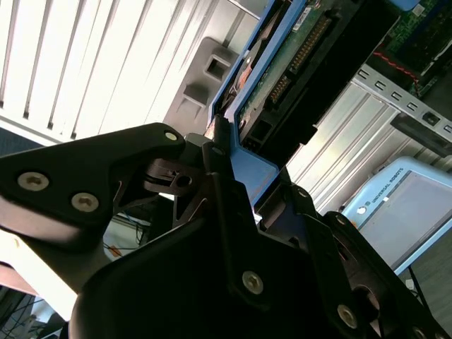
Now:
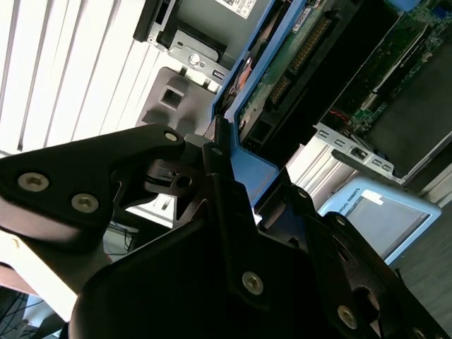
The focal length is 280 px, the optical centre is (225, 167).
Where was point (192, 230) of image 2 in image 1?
on the gripper
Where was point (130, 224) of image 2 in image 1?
[142, 217]
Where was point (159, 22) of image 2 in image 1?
out of view
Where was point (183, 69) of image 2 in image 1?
[226, 41]
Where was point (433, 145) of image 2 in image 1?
out of view
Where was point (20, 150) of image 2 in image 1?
[50, 128]
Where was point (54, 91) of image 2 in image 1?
[89, 64]
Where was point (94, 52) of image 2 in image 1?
[134, 21]
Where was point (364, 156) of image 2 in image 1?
[435, 122]
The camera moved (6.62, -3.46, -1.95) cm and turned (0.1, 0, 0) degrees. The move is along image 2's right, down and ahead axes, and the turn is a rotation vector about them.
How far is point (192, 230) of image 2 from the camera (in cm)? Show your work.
Same point in image 1: it moves with the camera, so can't triangulate
Depth by eye ≈ 8.0 cm
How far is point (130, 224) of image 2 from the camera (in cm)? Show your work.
Same point in image 1: (142, 217)
Lens distortion: small
With the camera's turn undone = (142, 217) rotated by (-0.1, 0, 0) degrees = (142, 218)
Shift in x = 142 − 130 = 12 px
Pixels from centre = 142 − 225 = -83 px
Depth = (focal length × move right − pixels from centre × move ahead) ÷ shift = (280 × 6.62 − (-83) × (-1.95)) ÷ 12 = (1853.6 − 161.85) ÷ 12 = 1691.75 ÷ 12 = 141.0 cm
